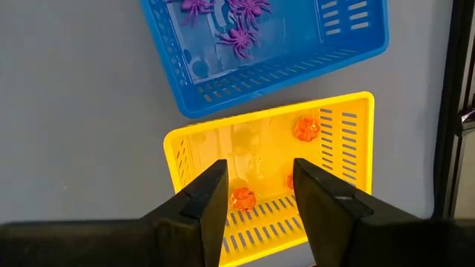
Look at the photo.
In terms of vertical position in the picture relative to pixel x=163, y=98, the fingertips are further down.
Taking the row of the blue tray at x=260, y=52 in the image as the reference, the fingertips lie below it.
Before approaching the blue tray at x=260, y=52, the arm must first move 1.0 cm to the right and 4.8 cm up.
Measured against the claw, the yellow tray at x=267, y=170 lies right.
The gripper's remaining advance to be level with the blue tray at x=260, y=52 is 11.4 cm.
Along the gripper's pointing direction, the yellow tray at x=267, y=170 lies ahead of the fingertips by 10.6 cm.
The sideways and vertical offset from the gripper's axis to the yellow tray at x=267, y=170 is 2.0 cm to the right and 5.9 cm down.
